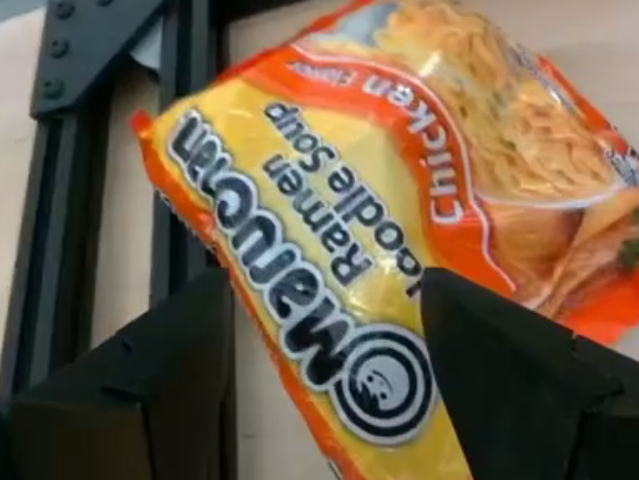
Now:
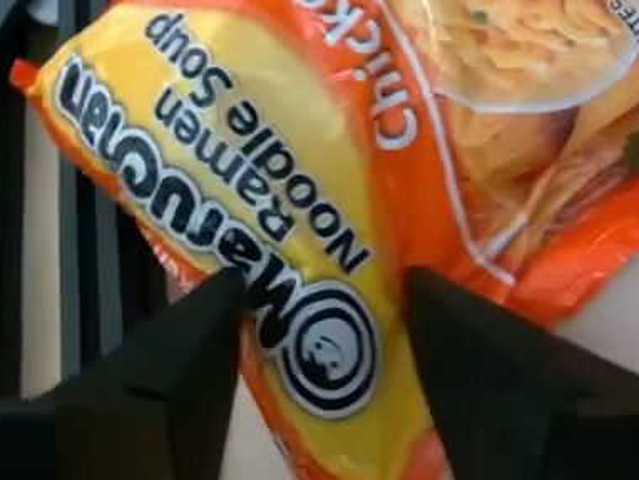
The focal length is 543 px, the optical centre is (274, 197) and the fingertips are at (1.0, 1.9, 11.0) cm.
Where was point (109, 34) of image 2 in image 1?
[228, 102]
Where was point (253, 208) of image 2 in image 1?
[330, 254]
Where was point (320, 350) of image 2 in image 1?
[371, 382]
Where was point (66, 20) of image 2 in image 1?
[167, 68]
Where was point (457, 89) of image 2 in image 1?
[491, 194]
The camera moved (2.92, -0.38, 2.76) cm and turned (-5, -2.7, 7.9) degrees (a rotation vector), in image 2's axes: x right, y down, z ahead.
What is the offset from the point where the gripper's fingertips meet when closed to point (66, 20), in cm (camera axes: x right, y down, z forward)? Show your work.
Same point in image 1: (167, 68)
Lens distortion: small
Without the rotation = (167, 68) rotated by (5, 2.7, -7.9) degrees = (171, 33)
Parallax in x = 171 − 66 = 105 px
Pixels from centre = 171 − 274 = -103 px
Depth = (focal length × move right − pixels from centre × move ahead) / parallax = (543 × 2.92 − (-103) × 2.76) / 105 = (1585.56 − (-284.28)) / 105 = 1869.84 / 105 = 17.8 cm
Right of the camera = (x − centre x) × depth / focal length = (66 − 274) × 17.8 / 543 = -6.8 cm
Down from the camera = (y − centre y) × depth / focal length = (20 − 197) × 17.8 / 543 = -5.8 cm
From the fingertips = (right, down, depth) − fingertips = (-6.8, -5.8, 17.8) − (1.0, 1.9, 11.0) = (-7.8, -7.7, 6.8) cm
Would the fingertips close on that exact spot? no
